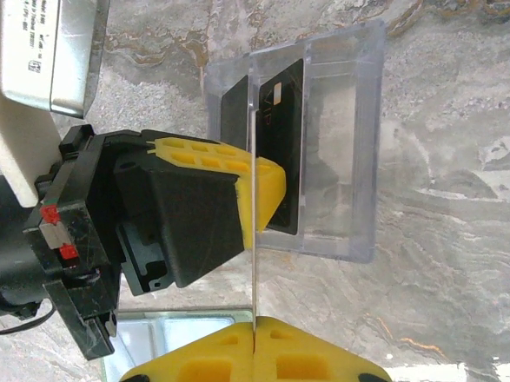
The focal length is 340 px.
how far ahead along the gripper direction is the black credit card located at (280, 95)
0.120 m
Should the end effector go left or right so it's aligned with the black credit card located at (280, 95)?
Right
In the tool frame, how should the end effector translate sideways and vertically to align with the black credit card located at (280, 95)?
0.016 m to the right, 0.049 m up
